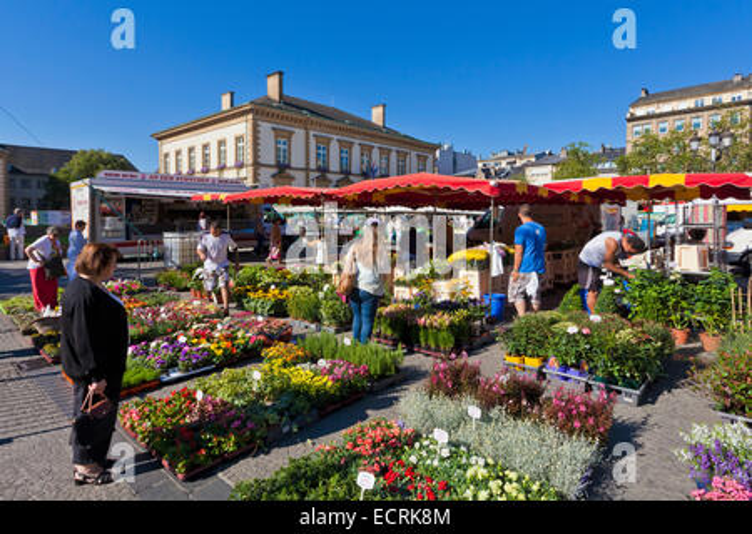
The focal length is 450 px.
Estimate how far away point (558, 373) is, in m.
4.84
